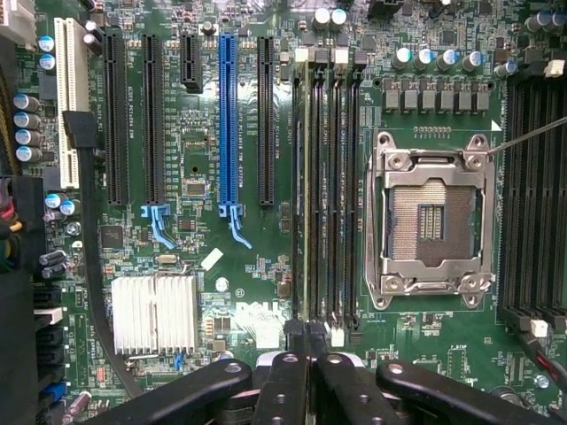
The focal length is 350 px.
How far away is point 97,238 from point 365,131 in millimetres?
161

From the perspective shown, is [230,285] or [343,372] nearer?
[343,372]

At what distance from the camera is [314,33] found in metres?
0.194

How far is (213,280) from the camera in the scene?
20.0cm

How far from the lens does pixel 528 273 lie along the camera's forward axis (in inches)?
8.08

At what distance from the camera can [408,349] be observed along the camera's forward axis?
0.209 m

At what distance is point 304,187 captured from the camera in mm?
197

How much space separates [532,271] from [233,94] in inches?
8.02

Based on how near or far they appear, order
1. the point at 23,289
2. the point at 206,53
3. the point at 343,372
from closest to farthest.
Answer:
the point at 343,372
the point at 23,289
the point at 206,53

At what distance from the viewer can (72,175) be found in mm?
179

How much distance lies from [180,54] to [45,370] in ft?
0.620

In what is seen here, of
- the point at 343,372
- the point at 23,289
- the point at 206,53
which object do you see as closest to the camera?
the point at 343,372

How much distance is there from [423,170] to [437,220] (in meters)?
0.031

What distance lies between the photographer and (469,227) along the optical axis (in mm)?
203

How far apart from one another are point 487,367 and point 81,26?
12.12 inches

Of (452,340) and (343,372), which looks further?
(452,340)

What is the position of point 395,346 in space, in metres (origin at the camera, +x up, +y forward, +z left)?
(-0.078, 0.209, -0.068)

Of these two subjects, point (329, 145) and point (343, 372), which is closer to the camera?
point (343, 372)

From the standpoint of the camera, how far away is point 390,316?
0.679 feet

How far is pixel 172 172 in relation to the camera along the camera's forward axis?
0.644ft

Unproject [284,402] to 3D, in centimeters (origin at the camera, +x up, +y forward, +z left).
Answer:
(-4.5, 8.3, -0.1)

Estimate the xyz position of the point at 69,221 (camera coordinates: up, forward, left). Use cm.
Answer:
(-0.3, 19.5, 12.0)

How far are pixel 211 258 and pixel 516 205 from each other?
0.589ft
